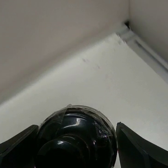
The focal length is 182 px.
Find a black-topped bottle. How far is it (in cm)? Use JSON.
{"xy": [75, 150], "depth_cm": 9.6}
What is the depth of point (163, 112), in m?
0.368
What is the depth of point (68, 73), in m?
0.465
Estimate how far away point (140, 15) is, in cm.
43.0
